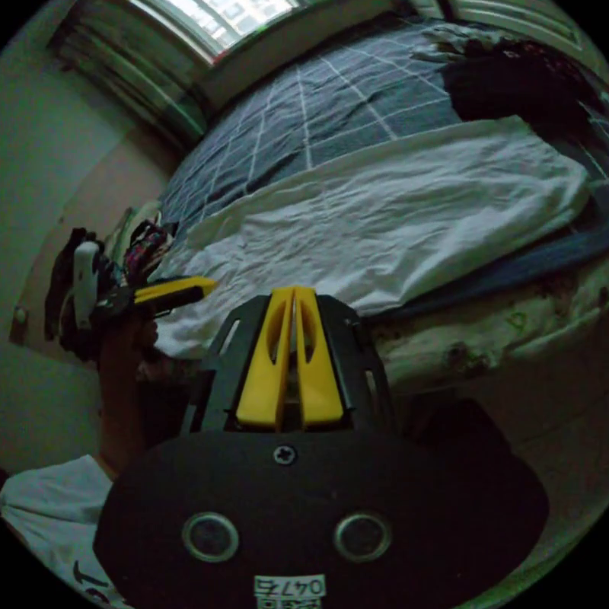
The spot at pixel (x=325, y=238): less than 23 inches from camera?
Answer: yes
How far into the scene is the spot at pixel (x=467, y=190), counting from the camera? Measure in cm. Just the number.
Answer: 25.6
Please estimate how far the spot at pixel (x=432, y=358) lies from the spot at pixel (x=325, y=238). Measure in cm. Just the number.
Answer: 26.4
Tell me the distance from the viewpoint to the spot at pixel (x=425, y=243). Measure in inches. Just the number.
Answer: 11.1
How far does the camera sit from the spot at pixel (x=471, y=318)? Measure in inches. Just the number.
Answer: 9.6
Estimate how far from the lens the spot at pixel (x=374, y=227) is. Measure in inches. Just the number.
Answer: 13.2
